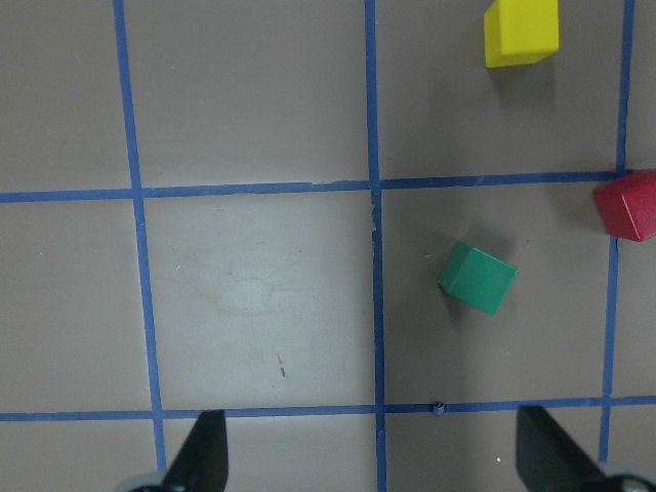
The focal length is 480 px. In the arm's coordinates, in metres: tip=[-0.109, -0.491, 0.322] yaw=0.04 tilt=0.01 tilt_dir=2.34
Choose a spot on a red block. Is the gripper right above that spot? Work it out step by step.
Red block: at (627, 200)
Going straight down, the gripper lands at: (348, 271)
Error right in the image ≈ 0.249 m
Error up in the image ≈ 0.067 m
Image right, in the arm's axes = (cos(yaw), sin(yaw)) = (cos(0.04), sin(0.04)) = (0.999, 0.040)
Image up, in the arm's axes = (-sin(yaw), cos(yaw)) = (-0.040, 0.999)
Move = error right × image right + error up × image up = 0.249 × (0.999, 0.040) + 0.067 × (-0.040, 0.999) = (0.246, 0.077) m
Goal = tip + move = (-0.109, -0.491) + (0.246, 0.077) = (0.137, -0.414) m
Distance to move = √(0.246² + 0.077²) = 0.258 m
Lined up (within 0.02 m)? 0.258 ≥ 0.02, so no
